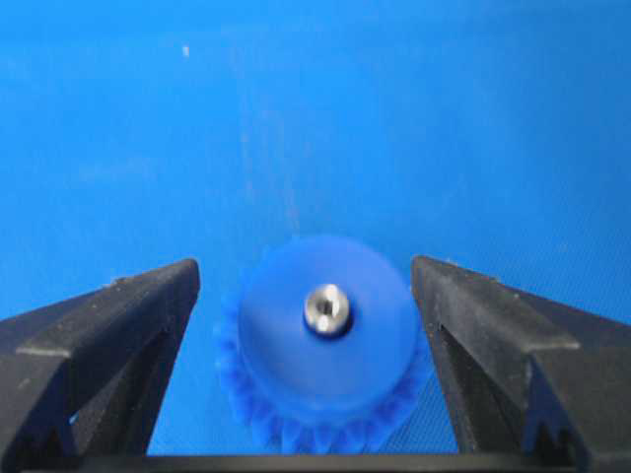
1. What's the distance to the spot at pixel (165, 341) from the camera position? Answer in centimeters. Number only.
13.6
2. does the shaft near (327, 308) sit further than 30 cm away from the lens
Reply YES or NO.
NO
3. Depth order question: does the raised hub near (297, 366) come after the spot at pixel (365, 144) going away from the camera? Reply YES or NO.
NO
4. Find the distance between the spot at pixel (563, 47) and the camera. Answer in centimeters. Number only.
27.8
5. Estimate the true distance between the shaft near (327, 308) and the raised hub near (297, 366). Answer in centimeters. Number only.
1.7
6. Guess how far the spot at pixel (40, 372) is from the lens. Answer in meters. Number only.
0.085
